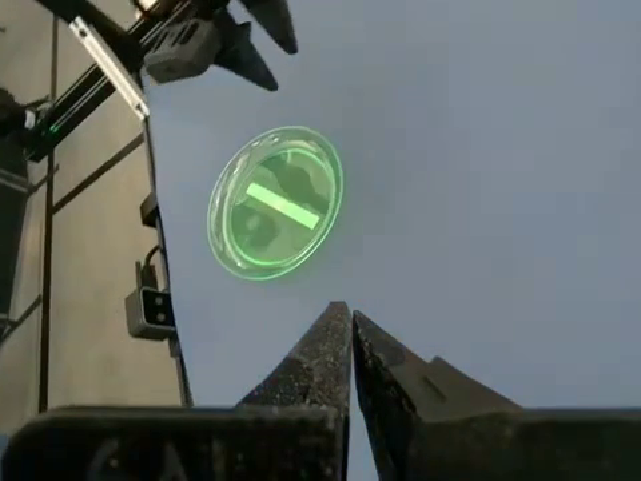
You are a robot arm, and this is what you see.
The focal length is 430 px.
Given pixel (55, 166) and pixel (46, 329), the farther one from the lens is pixel (55, 166).
Measured point to point, pixel (46, 329) and pixel (110, 278) are 54 cm apart.
From the lens, pixel (273, 313) is about 39 cm away.
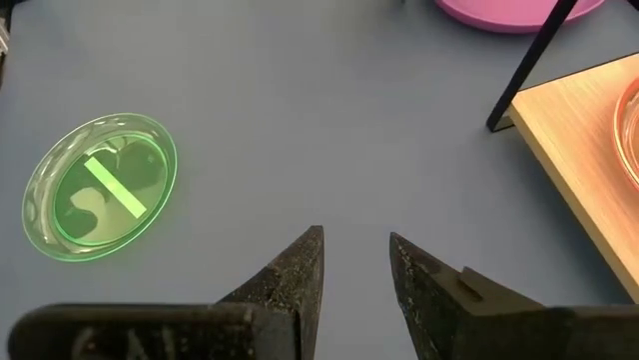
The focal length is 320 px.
Given pixel (418, 327) and pixel (182, 81), the farther one from the lens is pixel (182, 81).
Measured point to point, pixel (96, 113) and pixel (421, 194) are 37 cm apart.
From the lens, pixel (96, 113) is about 37 cm away.
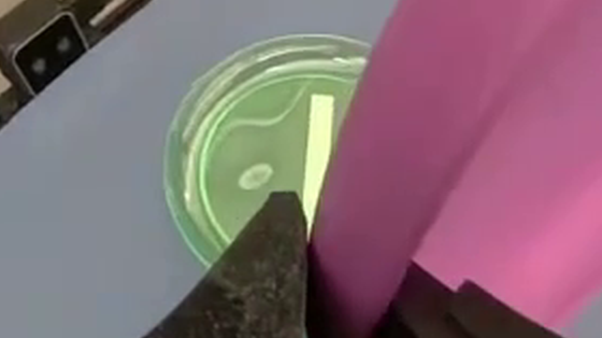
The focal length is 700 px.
Given pixel (400, 134) and pixel (97, 158), the farther one from the lens is pixel (97, 158).
Measured point to point, pixel (1, 298) and pixel (84, 233) are 5 cm apart.
From the lens, pixel (1, 298) is about 35 cm away.
